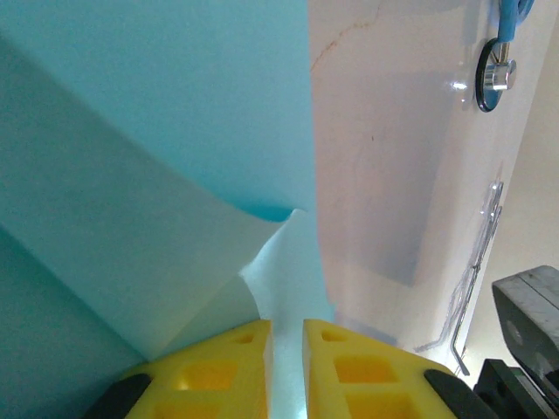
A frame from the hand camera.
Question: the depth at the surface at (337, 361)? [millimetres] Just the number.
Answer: 69

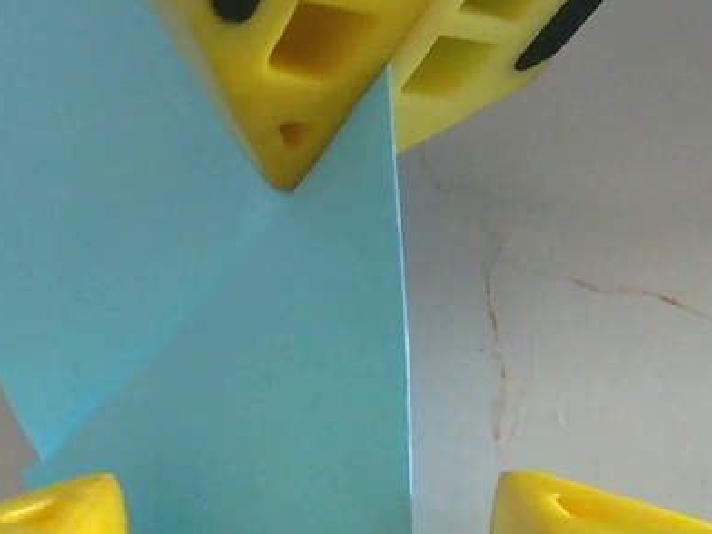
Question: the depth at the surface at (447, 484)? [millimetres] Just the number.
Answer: 136

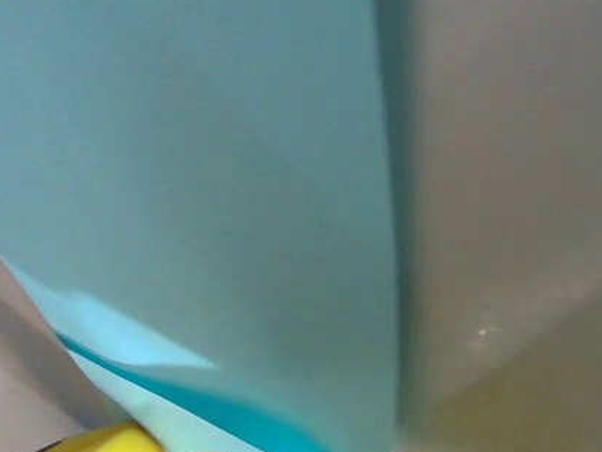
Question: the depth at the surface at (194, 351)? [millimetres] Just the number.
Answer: 112

